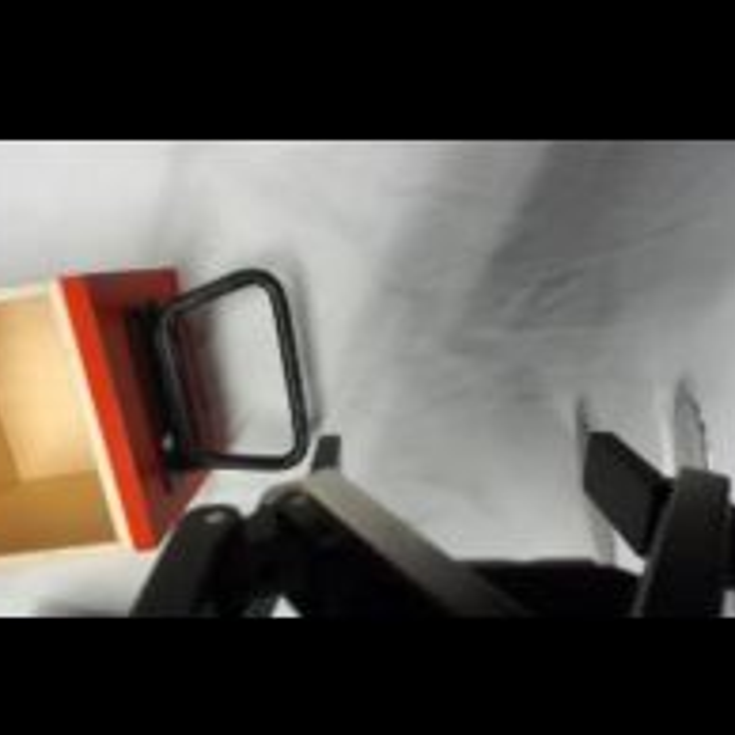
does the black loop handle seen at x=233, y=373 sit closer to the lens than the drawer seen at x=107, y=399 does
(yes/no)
No.

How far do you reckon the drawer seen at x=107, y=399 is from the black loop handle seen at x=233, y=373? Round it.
It's about 8 cm.

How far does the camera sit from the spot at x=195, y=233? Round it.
I'd say 24 cm.

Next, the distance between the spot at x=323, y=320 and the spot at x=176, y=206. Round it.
Around 10 cm.

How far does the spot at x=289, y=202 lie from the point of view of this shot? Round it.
It's about 24 cm away.

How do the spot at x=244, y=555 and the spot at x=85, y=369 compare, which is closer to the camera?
Closer: the spot at x=244, y=555

